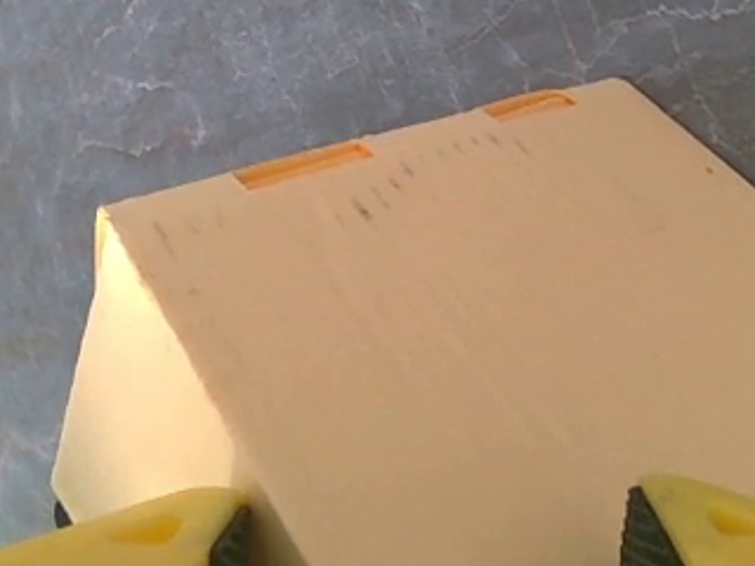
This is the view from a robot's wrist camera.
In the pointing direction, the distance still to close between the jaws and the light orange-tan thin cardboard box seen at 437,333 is 2.2 cm.
